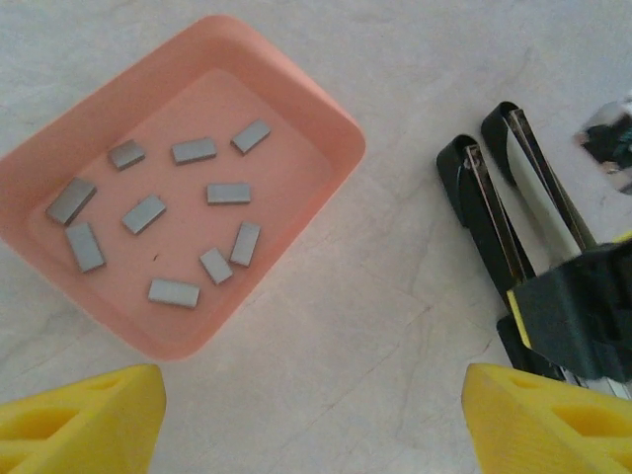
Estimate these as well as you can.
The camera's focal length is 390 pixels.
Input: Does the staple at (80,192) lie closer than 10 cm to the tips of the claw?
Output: No
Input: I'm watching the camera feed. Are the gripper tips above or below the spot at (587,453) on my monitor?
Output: Above
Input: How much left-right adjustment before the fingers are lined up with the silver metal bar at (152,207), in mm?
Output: 95 mm left
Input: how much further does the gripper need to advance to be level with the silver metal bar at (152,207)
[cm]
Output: 14.9 cm
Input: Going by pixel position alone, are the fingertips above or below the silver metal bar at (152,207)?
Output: Below
